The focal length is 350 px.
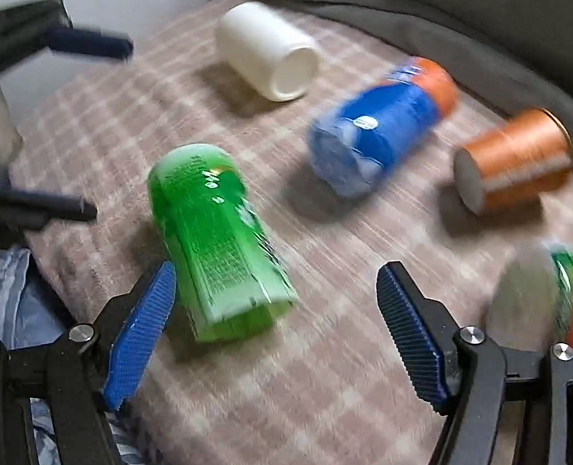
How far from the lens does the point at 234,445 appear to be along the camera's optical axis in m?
0.18

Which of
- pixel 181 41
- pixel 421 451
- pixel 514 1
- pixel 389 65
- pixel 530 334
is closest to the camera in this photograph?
pixel 530 334

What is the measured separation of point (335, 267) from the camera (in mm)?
231

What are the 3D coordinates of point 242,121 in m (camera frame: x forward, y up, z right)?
(0.303, 0.100, -0.040)

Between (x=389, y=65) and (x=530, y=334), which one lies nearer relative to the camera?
(x=530, y=334)

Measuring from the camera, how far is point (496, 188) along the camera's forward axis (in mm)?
202

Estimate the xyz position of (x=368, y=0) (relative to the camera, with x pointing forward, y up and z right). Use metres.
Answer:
(0.340, 0.274, 0.103)

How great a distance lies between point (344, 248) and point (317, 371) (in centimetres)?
8.6

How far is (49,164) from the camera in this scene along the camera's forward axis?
29.6cm

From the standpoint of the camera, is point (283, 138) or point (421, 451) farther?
point (283, 138)

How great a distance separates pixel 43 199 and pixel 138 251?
0.13 metres

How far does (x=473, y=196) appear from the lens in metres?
0.22

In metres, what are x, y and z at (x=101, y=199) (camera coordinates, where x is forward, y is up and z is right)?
(0.270, 0.024, -0.160)

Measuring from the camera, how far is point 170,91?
1.076ft

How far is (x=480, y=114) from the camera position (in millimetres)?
287

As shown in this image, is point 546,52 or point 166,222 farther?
point 546,52

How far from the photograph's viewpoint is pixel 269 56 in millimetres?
264

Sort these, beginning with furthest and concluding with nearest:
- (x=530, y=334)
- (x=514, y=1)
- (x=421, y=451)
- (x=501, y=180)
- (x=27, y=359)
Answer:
(x=514, y=1) → (x=501, y=180) → (x=421, y=451) → (x=530, y=334) → (x=27, y=359)

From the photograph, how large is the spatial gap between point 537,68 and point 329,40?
0.24m

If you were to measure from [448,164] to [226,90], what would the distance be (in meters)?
0.23

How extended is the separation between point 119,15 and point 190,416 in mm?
532

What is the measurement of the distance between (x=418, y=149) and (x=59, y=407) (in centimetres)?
29.2

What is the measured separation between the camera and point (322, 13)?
0.38 m
